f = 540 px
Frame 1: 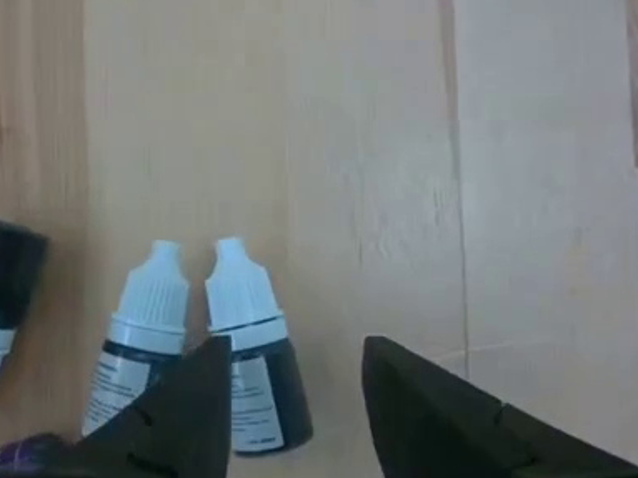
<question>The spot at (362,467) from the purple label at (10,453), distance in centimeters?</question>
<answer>8.5</answer>
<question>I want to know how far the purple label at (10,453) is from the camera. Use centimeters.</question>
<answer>11.7</answer>
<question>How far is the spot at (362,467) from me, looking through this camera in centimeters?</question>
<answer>13.3</answer>
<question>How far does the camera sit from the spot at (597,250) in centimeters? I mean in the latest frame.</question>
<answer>14.4</answer>
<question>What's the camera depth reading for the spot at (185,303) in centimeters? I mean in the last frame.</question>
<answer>12.3</answer>
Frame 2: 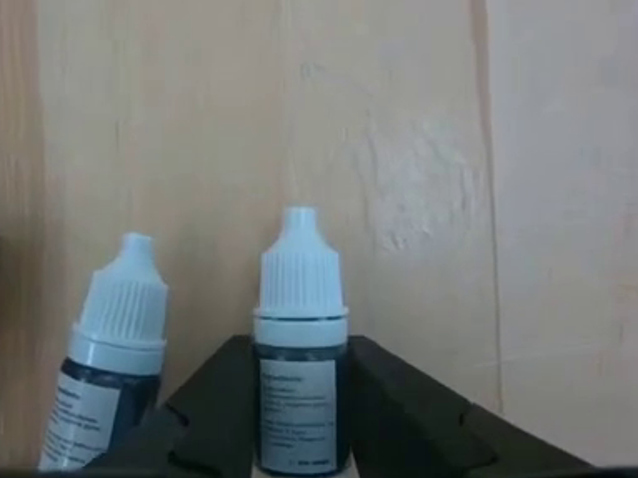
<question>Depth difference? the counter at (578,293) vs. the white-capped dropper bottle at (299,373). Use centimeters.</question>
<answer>2.9</answer>
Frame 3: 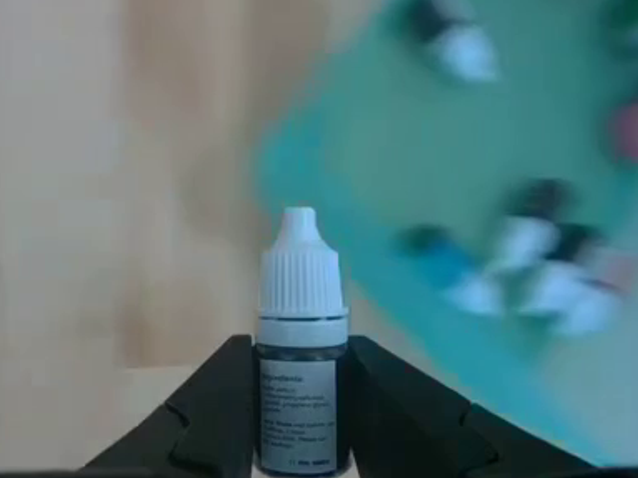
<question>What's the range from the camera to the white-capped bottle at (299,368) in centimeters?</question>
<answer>9.3</answer>
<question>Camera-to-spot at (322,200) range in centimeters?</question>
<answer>22.0</answer>
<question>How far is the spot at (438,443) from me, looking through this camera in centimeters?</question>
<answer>6.5</answer>
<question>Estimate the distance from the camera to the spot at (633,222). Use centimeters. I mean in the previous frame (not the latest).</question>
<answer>12.4</answer>
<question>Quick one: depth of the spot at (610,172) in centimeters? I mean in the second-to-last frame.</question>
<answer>12.4</answer>
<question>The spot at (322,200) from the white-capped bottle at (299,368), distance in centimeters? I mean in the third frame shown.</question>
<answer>13.2</answer>
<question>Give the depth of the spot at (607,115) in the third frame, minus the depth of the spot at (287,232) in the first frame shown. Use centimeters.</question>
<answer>15.9</answer>
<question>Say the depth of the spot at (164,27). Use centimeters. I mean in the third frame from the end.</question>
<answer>13.8</answer>
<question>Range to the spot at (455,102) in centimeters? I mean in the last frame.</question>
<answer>25.3</answer>
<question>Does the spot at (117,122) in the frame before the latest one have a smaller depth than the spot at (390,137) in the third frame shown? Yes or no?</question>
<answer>yes</answer>
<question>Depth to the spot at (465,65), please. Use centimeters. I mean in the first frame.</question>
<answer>14.6</answer>
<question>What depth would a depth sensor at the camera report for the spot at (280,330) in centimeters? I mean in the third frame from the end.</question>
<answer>12.2</answer>
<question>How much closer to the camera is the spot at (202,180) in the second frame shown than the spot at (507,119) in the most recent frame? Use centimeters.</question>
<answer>15.4</answer>
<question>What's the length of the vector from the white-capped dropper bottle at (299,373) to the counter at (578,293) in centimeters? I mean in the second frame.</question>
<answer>6.5</answer>
